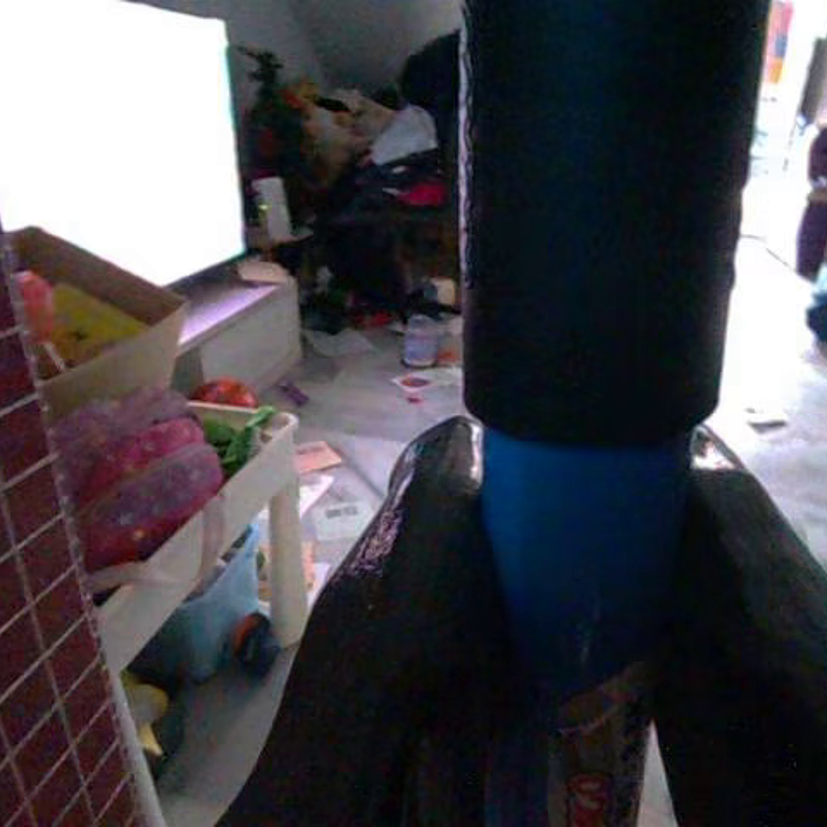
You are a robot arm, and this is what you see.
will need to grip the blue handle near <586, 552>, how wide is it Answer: I'd say 1.6 centimeters.
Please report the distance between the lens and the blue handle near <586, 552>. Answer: 6.3 centimeters from the camera.
